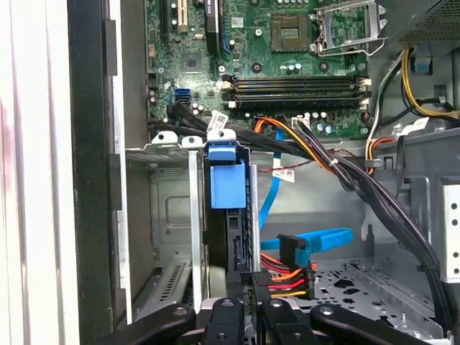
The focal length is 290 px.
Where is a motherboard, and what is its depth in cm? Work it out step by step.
Location: (245, 59)
Opposite edges: (147, 69), (366, 69)
Apparent span = 366 - 147 = 219 px
True span ≈ 24.3 cm
Depth = focal length · true span / apparent span = 290 · 24.3 / 219 = 32.2 cm
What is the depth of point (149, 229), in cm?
30.9
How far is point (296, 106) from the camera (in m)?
0.306
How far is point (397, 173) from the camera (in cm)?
25.1
